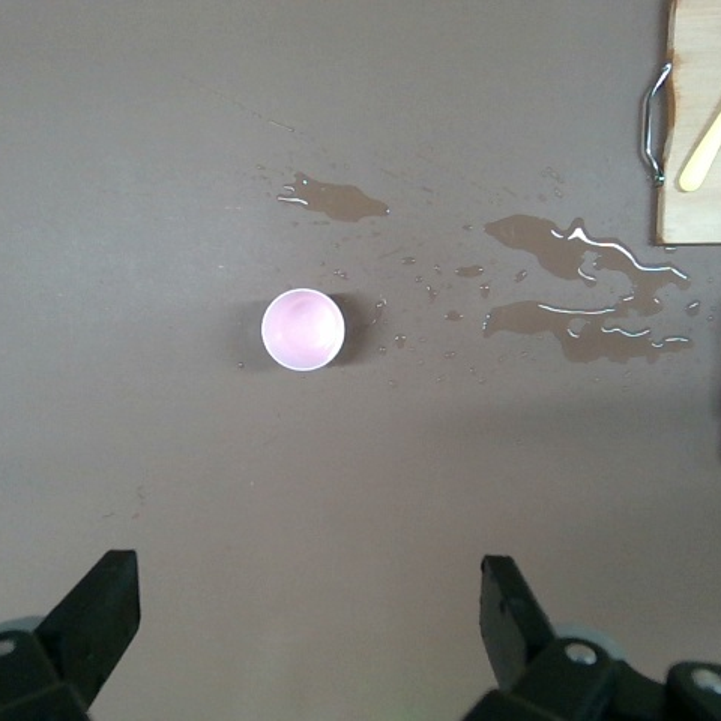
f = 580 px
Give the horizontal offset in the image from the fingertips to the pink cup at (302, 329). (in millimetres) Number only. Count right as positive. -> -36
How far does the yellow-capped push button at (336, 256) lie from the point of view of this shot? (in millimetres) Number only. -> not in the image
